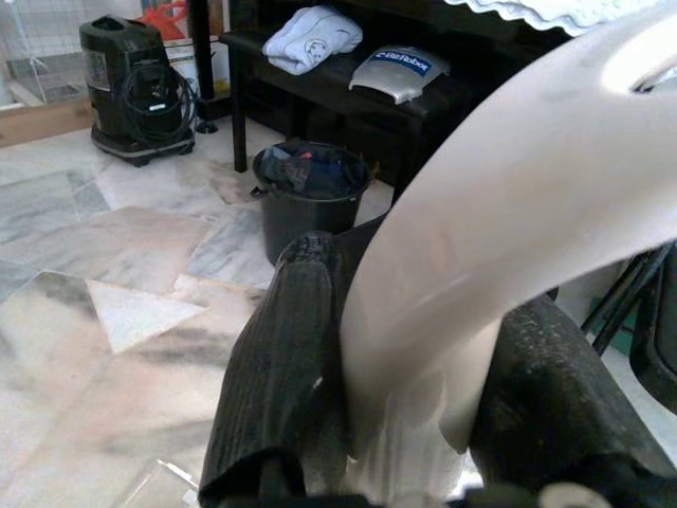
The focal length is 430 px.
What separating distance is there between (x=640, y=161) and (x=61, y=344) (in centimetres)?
104.9

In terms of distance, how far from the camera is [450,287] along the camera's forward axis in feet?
0.239

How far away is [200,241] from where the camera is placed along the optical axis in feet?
3.819

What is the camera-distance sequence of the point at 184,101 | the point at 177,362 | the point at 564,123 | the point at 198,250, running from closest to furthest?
1. the point at 564,123
2. the point at 177,362
3. the point at 198,250
4. the point at 184,101

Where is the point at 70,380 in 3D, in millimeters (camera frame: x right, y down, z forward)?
(-530, 267, 824)

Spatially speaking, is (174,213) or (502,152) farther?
(174,213)

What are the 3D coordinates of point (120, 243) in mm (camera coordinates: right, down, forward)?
(-580, -3, 1111)

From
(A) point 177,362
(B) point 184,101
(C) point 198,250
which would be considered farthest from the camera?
(B) point 184,101

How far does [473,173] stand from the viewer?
2.86 inches

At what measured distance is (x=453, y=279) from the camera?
0.238ft

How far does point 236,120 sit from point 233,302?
64.4 centimetres

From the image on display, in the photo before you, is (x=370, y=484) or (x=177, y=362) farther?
(x=177, y=362)

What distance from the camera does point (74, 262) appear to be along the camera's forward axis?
1038mm

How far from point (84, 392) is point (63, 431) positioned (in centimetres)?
7.5

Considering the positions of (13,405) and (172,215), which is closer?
(13,405)

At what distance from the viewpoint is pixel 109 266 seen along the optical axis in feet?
3.441

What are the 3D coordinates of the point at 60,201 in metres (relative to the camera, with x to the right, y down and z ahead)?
(-0.803, -0.124, 1.208)

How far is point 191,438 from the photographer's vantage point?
0.778 meters

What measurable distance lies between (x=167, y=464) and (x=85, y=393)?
0.736 ft

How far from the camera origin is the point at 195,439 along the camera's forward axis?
77.8 cm

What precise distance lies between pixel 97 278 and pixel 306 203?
544mm

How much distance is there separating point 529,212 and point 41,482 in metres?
0.915

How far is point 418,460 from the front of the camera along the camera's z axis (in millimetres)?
68
